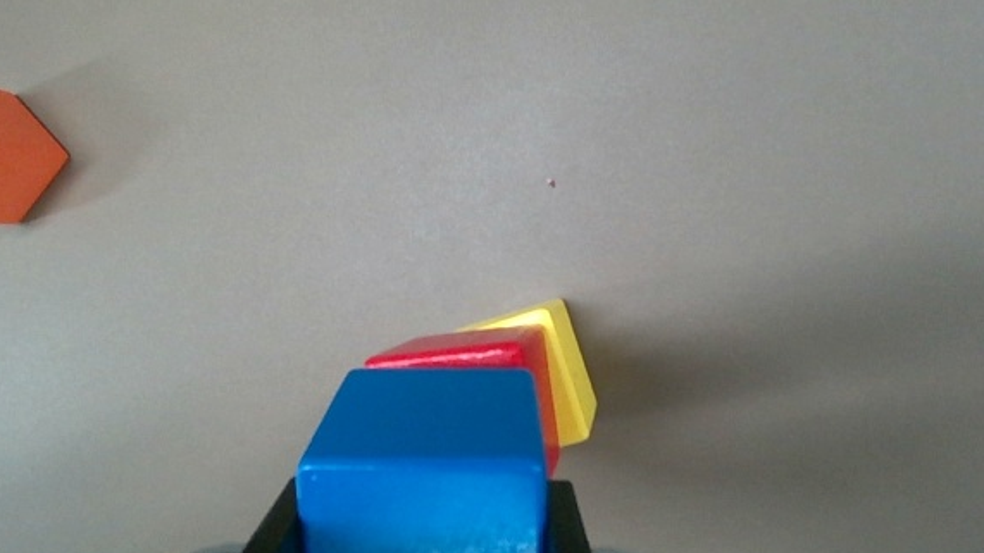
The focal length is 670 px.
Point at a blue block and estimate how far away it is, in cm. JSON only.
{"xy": [423, 471], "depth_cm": 13.6}
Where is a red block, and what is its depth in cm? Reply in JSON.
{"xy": [514, 345], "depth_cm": 19.7}
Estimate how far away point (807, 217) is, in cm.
26.2
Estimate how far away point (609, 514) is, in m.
0.285
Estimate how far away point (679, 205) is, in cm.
27.3
